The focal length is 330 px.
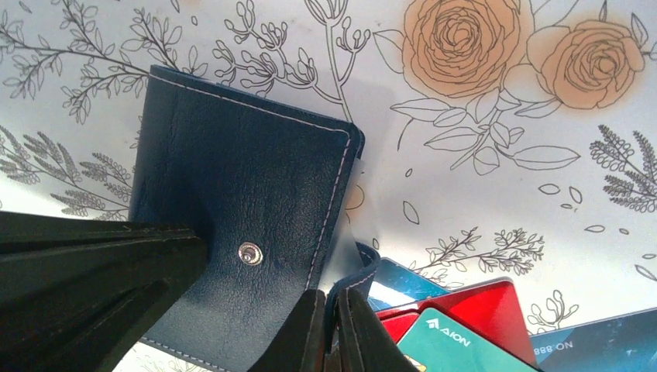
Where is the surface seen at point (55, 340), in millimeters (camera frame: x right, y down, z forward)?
(-76, 42, 91)

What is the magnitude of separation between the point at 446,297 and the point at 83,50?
0.167 m

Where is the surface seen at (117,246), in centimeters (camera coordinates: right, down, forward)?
(-5.5, 1.5, 8.6)

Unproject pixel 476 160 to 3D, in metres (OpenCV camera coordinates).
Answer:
(0.050, -0.010, 0.114)

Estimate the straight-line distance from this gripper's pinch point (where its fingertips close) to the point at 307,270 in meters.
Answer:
0.019

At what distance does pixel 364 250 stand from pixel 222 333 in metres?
0.062

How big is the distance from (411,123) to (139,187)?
3.85 inches

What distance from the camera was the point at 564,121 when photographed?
10.7 centimetres

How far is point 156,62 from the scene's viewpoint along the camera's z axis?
123 millimetres

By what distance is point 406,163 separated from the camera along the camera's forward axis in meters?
0.118

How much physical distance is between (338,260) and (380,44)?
0.078 meters

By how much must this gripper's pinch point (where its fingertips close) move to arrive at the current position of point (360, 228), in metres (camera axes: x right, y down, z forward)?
(0.010, -0.019, 0.031)

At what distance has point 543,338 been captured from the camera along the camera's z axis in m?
0.124

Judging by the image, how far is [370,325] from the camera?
0.227ft

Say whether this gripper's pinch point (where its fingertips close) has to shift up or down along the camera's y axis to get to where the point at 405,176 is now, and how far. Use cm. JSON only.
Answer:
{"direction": "up", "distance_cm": 3.8}

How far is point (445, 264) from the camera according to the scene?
0.407ft

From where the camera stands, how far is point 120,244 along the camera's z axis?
0.087m

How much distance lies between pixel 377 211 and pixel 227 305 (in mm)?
65

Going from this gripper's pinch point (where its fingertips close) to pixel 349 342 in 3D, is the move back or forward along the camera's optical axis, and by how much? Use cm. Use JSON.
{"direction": "back", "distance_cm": 3.1}

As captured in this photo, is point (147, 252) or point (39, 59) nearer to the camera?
point (147, 252)

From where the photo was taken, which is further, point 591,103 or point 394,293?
point 394,293

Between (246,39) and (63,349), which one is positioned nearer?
(63,349)

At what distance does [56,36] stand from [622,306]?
0.763 ft

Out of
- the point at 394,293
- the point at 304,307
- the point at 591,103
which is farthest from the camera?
the point at 394,293

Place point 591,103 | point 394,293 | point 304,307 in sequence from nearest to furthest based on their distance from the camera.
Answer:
point 304,307
point 591,103
point 394,293

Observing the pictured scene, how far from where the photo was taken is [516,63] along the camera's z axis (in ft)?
0.347

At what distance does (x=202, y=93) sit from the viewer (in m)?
0.103
